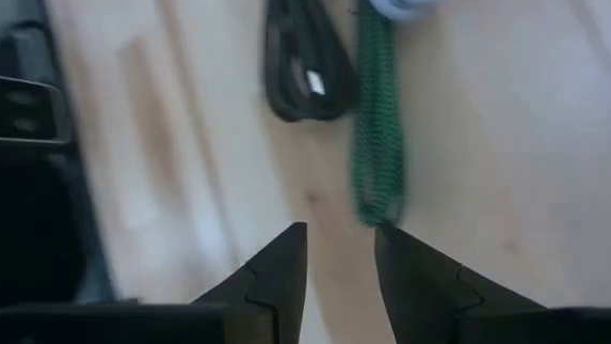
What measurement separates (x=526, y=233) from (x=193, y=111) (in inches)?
6.68

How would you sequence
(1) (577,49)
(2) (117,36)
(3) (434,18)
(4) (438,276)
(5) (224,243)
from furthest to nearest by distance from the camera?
(2) (117,36) > (5) (224,243) > (3) (434,18) > (1) (577,49) > (4) (438,276)

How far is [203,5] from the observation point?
7.60 inches

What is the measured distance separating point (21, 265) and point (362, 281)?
0.232 m

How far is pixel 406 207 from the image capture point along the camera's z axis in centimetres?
14.4

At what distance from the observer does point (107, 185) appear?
0.228 m

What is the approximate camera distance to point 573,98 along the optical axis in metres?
0.119

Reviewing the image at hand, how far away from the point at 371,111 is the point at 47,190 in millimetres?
232

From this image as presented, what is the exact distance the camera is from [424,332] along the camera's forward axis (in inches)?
2.82

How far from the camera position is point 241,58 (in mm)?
182

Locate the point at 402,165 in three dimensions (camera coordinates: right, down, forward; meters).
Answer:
(0.038, -0.003, 0.136)

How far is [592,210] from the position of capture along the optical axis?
0.381ft

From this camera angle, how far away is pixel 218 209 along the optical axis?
0.616 feet

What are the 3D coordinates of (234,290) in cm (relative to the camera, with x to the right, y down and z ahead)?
(-1.3, 2.2, 6.3)

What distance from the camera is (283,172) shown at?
17.0 cm

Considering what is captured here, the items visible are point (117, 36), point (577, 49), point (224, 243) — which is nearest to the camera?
point (577, 49)

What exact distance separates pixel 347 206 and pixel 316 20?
0.260ft

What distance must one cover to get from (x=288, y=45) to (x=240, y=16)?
0.057m

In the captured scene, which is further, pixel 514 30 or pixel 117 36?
pixel 117 36

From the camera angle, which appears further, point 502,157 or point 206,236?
point 206,236

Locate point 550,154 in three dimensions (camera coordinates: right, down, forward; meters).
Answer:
(0.087, -0.006, 0.122)

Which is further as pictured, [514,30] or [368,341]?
[368,341]

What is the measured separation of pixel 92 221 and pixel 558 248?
0.261 m
